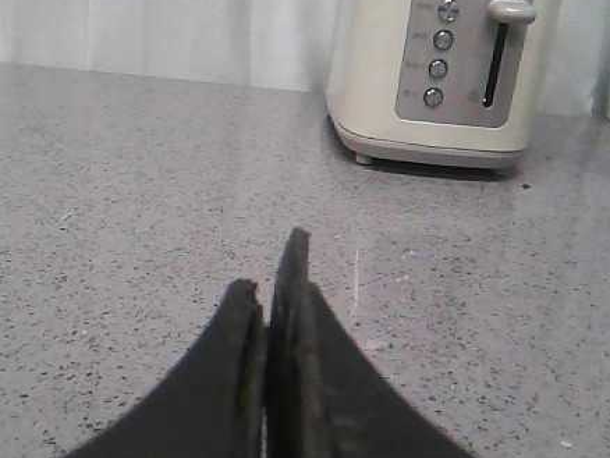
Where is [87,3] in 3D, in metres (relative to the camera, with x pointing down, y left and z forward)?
(-0.240, 0.232, 0.711)

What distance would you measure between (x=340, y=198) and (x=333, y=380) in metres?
0.381

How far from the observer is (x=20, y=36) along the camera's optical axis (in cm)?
72.4

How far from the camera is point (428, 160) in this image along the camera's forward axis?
0.513 m

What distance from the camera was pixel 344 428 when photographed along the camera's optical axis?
0.072 m

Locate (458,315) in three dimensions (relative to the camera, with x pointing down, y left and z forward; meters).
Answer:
(0.041, -0.073, 0.337)

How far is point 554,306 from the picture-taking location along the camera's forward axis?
355 mm

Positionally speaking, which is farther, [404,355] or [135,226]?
[135,226]

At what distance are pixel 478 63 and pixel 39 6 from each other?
0.480 m

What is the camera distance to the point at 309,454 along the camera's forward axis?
0.069 metres

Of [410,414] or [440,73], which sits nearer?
[410,414]

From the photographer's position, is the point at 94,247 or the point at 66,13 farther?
the point at 66,13

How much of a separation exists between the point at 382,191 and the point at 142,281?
208 mm

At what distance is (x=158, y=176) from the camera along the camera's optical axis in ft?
1.542

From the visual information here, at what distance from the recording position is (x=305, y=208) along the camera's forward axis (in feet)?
1.446

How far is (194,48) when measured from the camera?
0.736 metres

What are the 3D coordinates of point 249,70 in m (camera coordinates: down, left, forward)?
(-0.176, 0.061, 0.750)

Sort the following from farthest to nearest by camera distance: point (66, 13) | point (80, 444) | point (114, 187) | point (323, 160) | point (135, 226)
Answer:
point (66, 13) → point (323, 160) → point (114, 187) → point (135, 226) → point (80, 444)

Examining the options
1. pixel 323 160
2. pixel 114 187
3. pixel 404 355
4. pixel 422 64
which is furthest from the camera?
pixel 323 160

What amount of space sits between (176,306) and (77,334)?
0.153 ft

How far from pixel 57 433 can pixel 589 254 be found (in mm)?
316

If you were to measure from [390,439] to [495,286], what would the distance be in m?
0.312

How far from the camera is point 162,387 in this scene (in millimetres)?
79
